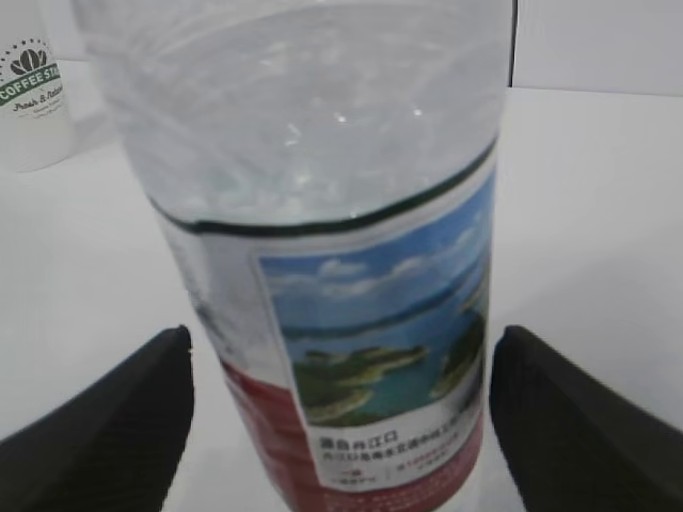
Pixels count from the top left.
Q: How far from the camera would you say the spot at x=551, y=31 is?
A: It's about 13.8 inches away.
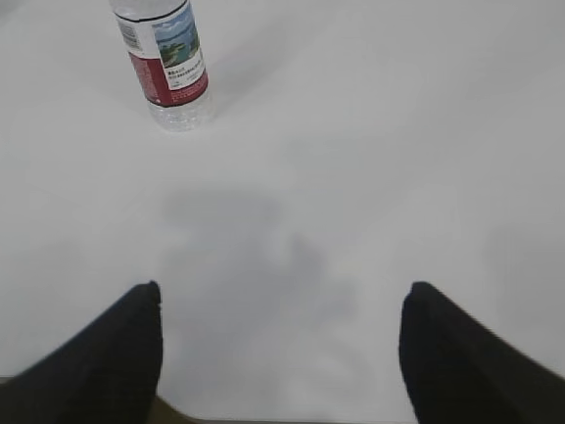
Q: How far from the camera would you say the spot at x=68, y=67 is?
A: It's about 21.2 inches away.
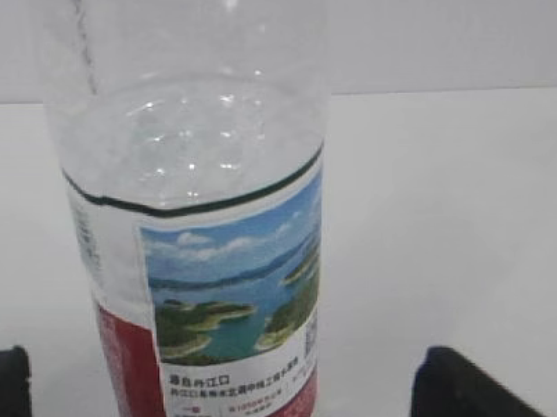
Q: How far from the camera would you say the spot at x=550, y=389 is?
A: It's about 10.1 inches away.
